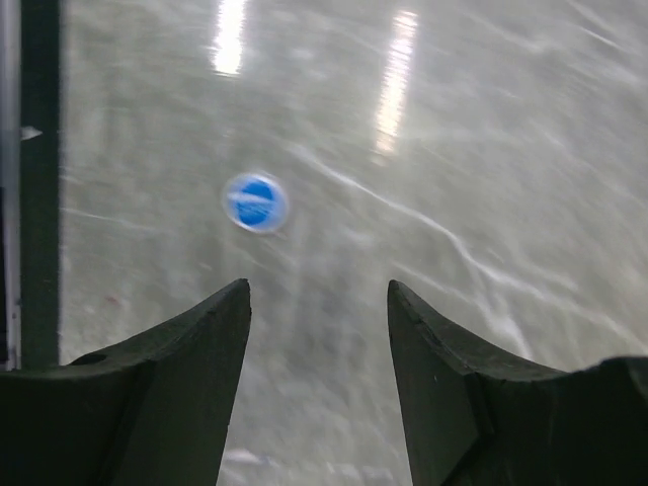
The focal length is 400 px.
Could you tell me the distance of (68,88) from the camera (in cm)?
20.2

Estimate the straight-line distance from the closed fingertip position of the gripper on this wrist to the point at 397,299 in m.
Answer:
0.035

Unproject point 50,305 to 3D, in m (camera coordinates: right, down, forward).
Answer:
(-0.164, 0.038, 0.230)

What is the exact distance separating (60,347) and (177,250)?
0.316 ft

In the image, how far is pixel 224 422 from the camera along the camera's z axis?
11.7 cm

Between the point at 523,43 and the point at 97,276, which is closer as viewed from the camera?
the point at 523,43

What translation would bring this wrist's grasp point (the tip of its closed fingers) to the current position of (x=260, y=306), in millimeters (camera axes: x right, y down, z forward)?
(-36, 20, 82)

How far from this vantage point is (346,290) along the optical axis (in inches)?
9.06

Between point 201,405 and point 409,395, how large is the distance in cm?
5.3

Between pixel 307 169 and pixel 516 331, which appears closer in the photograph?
pixel 307 169

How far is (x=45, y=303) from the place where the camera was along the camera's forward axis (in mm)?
230

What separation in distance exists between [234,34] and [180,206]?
3.65 inches

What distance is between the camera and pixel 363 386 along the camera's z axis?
0.245 metres

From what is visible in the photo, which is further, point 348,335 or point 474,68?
point 348,335

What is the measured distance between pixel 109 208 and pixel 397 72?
17.0 cm

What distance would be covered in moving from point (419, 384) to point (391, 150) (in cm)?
14.6

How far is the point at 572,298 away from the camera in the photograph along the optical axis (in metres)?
0.235

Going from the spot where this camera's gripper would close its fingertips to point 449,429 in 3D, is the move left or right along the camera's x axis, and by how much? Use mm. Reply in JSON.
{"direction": "right", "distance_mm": 26}

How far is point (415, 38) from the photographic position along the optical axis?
201mm

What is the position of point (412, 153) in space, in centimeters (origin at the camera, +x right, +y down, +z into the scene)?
(4.4, -4.7, 21.4)

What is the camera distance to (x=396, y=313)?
0.408 feet

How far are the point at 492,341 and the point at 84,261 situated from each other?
24.3cm

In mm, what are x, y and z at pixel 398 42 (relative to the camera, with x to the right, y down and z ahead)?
(34, -101, 201)

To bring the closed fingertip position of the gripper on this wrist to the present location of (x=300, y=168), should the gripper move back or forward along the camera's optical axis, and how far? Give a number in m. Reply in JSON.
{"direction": "forward", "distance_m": 0.065}

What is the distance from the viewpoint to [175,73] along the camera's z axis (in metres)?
0.202
